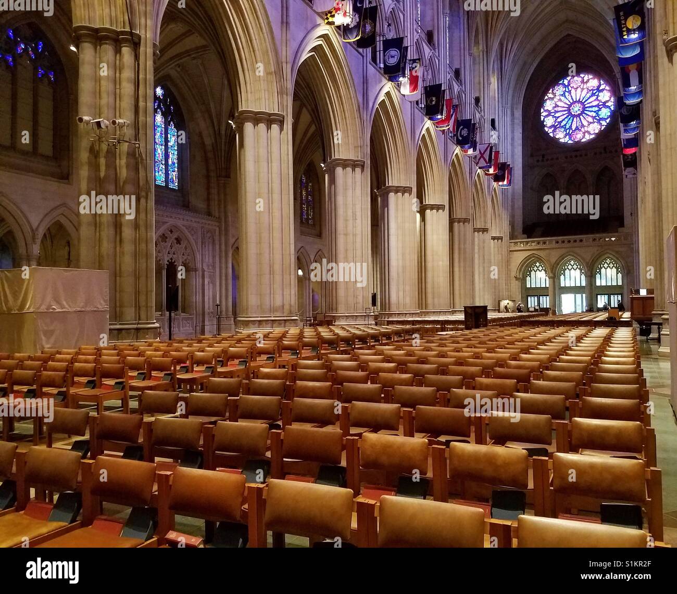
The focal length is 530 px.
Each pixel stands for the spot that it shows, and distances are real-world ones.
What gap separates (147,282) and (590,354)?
941 centimetres

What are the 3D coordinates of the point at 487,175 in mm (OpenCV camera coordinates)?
(10691, -8732, 37688)

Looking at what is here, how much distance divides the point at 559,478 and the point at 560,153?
156 ft

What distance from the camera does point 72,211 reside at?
19797 mm

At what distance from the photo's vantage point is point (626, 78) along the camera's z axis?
18.7 metres

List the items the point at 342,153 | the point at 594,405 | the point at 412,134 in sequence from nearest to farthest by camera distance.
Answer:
the point at 594,405
the point at 342,153
the point at 412,134

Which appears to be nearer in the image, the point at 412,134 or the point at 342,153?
the point at 342,153

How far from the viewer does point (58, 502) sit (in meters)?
2.99

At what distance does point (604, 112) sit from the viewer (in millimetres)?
43469

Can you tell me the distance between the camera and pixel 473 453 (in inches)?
125

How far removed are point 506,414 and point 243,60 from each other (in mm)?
15142

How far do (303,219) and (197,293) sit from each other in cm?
997

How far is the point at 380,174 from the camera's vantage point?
26781 millimetres

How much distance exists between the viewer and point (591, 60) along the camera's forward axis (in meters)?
44.0

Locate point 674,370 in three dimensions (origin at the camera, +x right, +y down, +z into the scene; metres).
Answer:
(4.25, 0.94, 6.66)

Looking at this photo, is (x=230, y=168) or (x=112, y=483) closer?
(x=112, y=483)

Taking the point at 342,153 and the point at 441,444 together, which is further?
the point at 342,153

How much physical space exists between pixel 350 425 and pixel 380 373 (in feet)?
5.79

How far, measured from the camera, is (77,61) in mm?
20156

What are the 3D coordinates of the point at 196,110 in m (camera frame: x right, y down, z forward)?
(-7.26, -9.57, 26.92)

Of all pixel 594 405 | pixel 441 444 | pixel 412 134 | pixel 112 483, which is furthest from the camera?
pixel 412 134

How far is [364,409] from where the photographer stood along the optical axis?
4.64 metres

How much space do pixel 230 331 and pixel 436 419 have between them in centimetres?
2417
